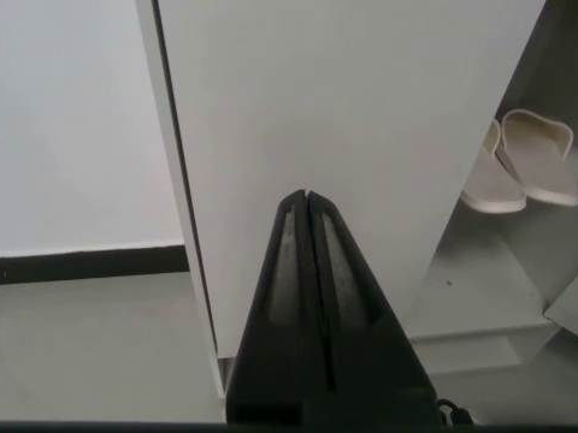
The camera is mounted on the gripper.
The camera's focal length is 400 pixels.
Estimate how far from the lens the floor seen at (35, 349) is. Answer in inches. 29.1 in
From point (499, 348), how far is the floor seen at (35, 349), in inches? 35.1 in
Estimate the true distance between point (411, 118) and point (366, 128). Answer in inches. 1.5 in
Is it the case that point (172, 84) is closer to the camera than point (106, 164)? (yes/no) yes
